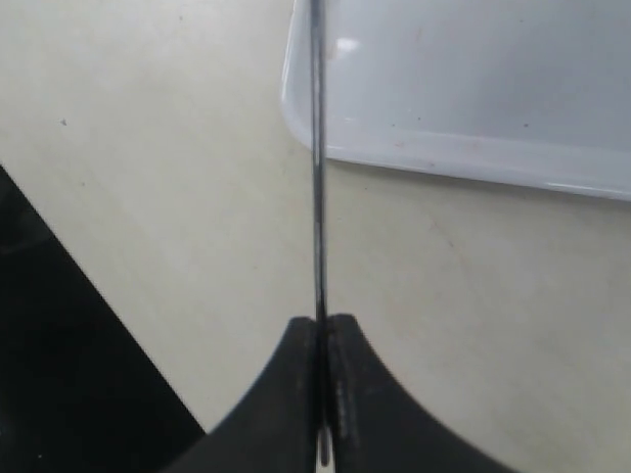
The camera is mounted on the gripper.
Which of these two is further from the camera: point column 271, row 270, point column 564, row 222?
Point column 271, row 270, by depth.
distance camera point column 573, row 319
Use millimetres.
Depth: 196 mm.
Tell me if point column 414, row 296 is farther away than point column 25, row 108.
nope
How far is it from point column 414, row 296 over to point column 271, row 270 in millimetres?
Looks like 69 mm.
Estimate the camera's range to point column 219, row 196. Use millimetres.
Roughly 252 mm from the viewpoint.
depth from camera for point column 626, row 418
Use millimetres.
Looks like 190 mm.
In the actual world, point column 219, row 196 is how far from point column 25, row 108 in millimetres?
~144 mm
